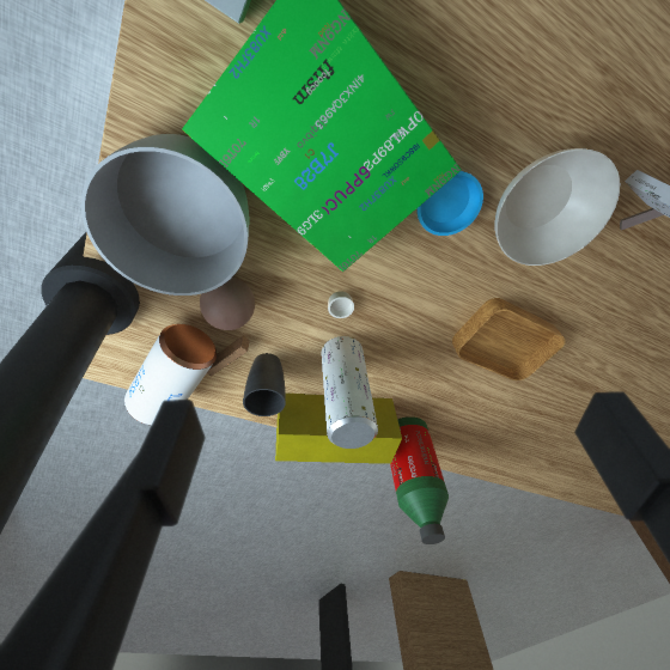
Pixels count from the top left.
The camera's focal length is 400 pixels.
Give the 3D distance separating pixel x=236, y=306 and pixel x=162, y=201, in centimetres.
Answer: About 12 cm.
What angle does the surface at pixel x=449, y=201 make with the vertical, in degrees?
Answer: About 90 degrees.
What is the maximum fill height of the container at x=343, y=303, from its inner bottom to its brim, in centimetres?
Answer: About 1 cm.
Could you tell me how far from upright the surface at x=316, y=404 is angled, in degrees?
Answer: About 0 degrees.
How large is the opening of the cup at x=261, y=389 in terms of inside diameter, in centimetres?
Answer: About 5 cm.
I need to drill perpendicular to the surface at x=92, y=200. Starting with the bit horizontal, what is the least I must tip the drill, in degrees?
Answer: About 2 degrees.
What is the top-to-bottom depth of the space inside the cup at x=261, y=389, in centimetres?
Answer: About 6 cm.
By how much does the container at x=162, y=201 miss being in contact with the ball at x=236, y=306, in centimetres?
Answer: About 1 cm.
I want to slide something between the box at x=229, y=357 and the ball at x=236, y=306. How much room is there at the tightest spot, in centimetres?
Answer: About 4 cm.
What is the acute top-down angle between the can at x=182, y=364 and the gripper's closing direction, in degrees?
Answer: About 52 degrees.
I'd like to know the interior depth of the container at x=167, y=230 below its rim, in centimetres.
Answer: About 6 cm.
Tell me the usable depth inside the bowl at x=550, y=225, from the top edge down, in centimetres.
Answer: About 4 cm.
